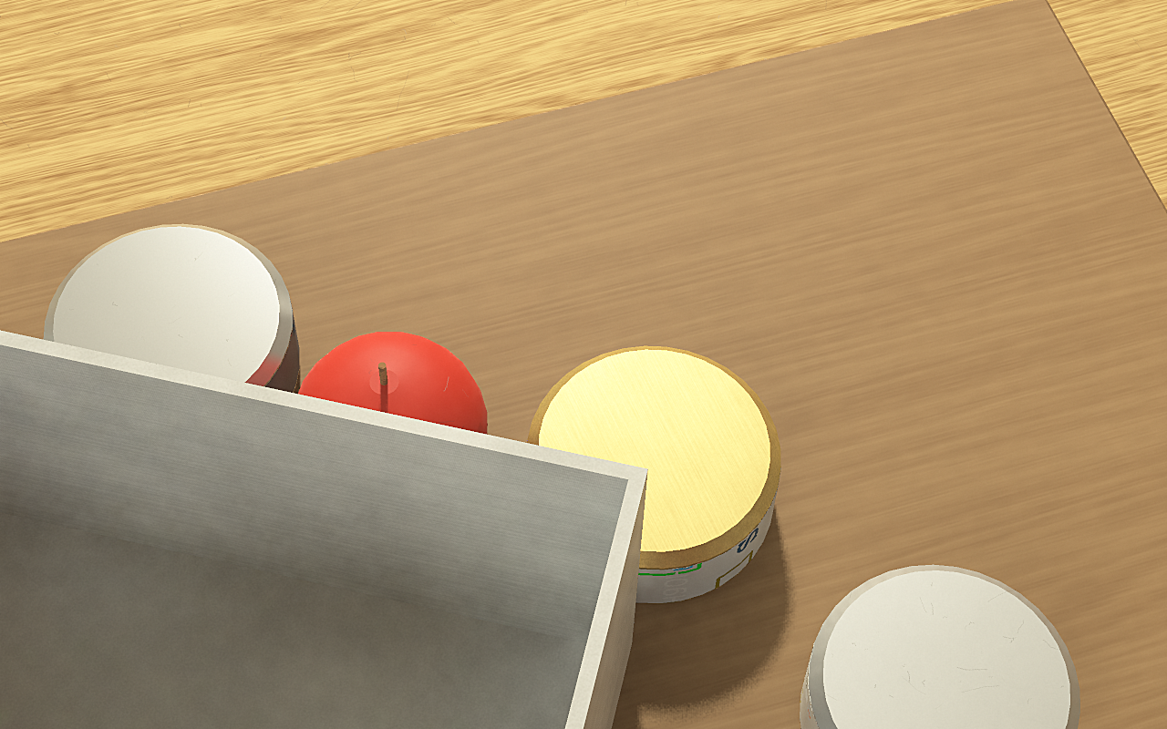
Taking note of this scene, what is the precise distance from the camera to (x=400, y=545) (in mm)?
661

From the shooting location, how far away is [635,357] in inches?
28.02

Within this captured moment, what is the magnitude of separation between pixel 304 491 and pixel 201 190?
3.523 ft

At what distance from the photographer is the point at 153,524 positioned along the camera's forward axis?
69.1 cm

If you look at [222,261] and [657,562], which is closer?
[657,562]

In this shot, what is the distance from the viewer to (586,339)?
0.757 m

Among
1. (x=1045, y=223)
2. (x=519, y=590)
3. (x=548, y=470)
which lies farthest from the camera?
(x=1045, y=223)

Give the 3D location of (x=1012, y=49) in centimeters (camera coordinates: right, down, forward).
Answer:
(17.1, -12.5, 83.3)

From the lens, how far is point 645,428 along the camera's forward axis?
2.287 ft

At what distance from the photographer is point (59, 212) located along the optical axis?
1.666 m

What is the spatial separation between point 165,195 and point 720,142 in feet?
3.135

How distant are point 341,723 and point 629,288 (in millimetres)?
197

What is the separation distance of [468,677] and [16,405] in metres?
0.168

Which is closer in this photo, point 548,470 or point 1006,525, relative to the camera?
point 548,470

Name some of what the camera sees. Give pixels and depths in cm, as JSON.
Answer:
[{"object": "can", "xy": [684, 453], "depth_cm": 69.2}]

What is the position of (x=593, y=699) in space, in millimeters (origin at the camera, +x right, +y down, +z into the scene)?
(3, 90, 564)

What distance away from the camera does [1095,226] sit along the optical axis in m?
0.788

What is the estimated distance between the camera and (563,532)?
0.627 metres
